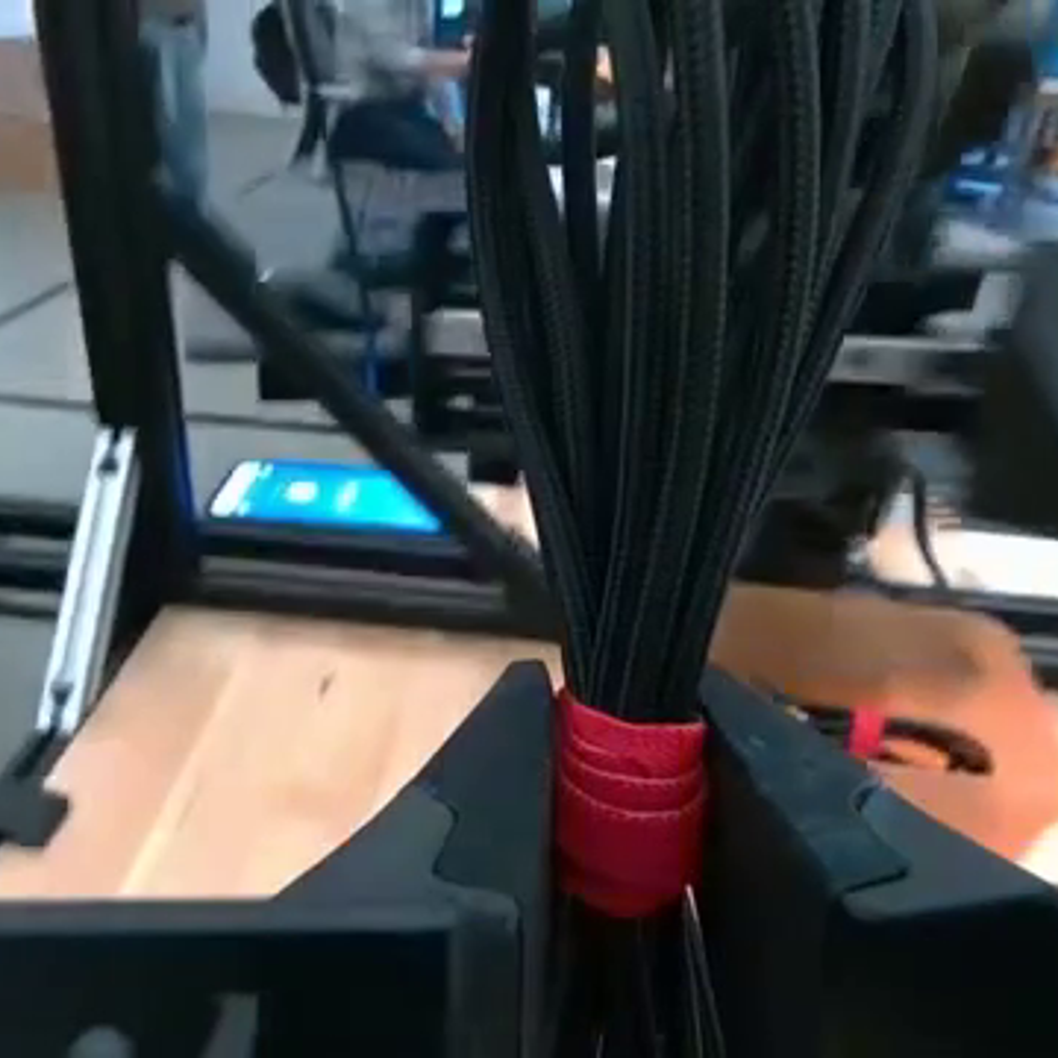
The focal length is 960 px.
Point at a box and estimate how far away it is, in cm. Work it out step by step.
Location: (4, 142)
Endpoints: (5, 113), (5, 189)
Size in the image = 189 - 113 = 76 px
Physical size ~ 35.9 cm
Distance from the camera = focal length * physical size / size in the image = 960 * 35.9 / 76 = 453.5 cm
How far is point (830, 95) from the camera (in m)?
0.078
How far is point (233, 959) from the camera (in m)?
0.035
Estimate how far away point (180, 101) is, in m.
0.435
